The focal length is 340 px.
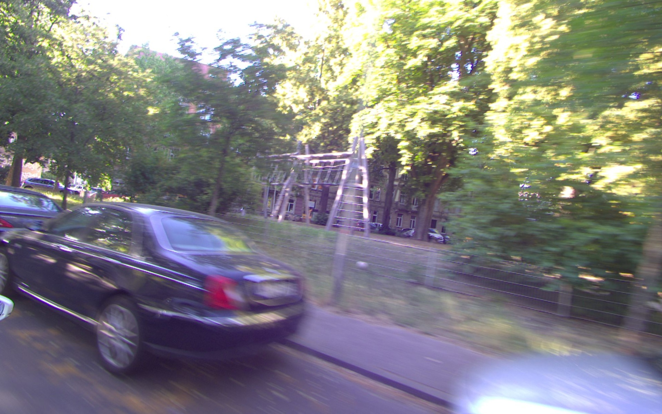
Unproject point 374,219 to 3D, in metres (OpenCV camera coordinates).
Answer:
(7.10, 0.60, 57.75)

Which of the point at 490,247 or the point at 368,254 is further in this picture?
the point at 368,254

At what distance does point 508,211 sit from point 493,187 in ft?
3.50

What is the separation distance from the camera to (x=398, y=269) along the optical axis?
8804 millimetres

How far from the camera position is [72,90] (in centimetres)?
1358

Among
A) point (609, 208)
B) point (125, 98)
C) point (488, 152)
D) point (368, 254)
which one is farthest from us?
point (125, 98)

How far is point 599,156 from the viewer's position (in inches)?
306

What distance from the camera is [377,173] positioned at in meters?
33.7

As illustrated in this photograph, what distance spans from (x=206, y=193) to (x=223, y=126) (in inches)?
123

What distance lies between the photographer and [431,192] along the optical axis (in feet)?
76.8

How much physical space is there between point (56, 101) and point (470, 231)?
1284 centimetres

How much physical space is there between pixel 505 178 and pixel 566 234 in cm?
212

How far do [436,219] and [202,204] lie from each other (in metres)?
53.4

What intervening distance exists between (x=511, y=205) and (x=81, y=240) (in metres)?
7.68

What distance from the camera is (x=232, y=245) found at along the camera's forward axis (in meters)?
3.60

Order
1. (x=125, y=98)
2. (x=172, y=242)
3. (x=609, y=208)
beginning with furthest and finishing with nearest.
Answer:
(x=125, y=98) → (x=609, y=208) → (x=172, y=242)

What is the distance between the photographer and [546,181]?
7.37 m

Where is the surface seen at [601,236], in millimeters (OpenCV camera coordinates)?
(5056, 355, 6385)

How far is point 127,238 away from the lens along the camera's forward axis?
10.6ft

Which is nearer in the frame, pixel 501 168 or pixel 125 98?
pixel 501 168

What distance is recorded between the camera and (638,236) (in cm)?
592

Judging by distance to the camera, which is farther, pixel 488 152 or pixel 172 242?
pixel 488 152

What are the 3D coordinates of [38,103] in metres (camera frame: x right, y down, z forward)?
(-9.76, -3.60, 11.27)
